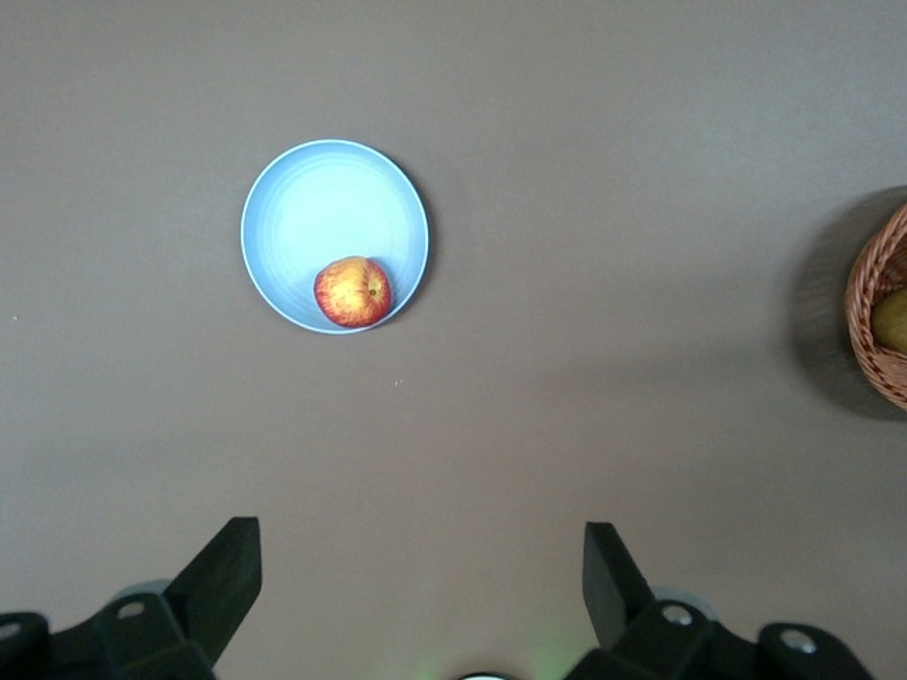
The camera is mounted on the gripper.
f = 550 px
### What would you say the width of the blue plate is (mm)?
201 mm

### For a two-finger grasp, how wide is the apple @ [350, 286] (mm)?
Probably around 73 mm.

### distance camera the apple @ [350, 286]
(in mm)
Estimated at 537 mm.

